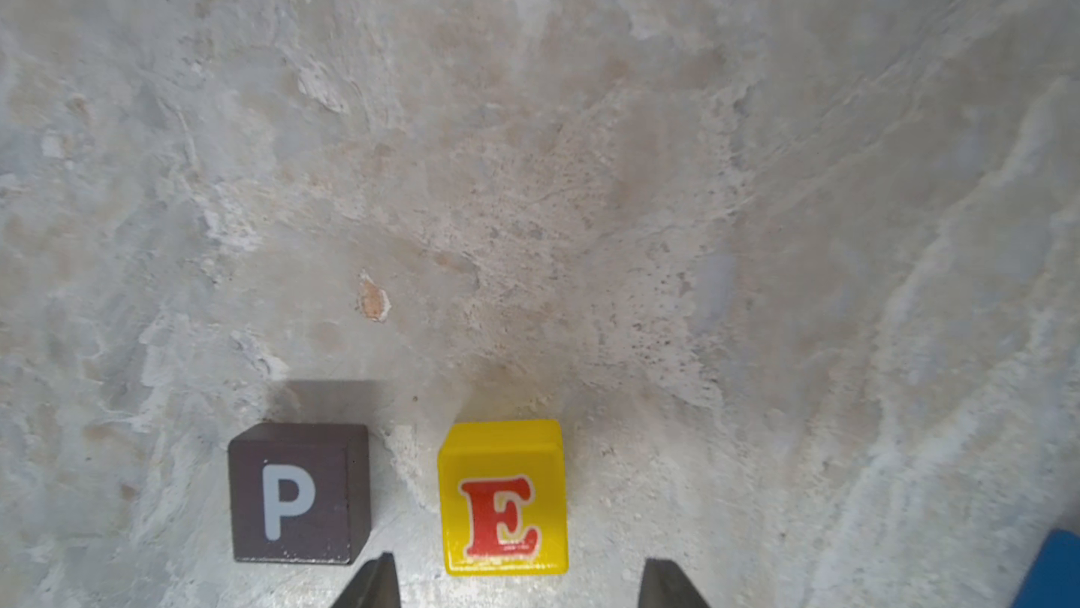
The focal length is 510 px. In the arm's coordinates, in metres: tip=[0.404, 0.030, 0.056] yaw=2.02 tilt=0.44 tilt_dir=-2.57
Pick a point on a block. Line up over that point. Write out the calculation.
Block: pixel (502, 460)
Spot straight below the gripper: (526, 525)
Gap right in the picture ≈ -0.005 m
Gap up in the picture ≈ 0.015 m
Picture right, in the arm's axes = (cos(yaw), sin(yaw)) = (cos(2.02), sin(2.02)) = (-0.434, 0.901)
Picture up, in the arm's axes = (-sin(yaw), cos(yaw)) = (-0.901, -0.434)
Move = gap right · picture right + gap up · picture up = -0.005 · (-0.434, 0.901) + 0.015 · (-0.901, -0.434) = (-0.011, -0.011) m
New position = tip + move = (0.404, 0.030) + (-0.011, -0.011) = (0.393, 0.019) m
Length of the move = √((-0.011)² + (-0.011)²) = 0.016 m
Lined up before moving (within 0.02 m)? 0.016 < 0.02, so yes
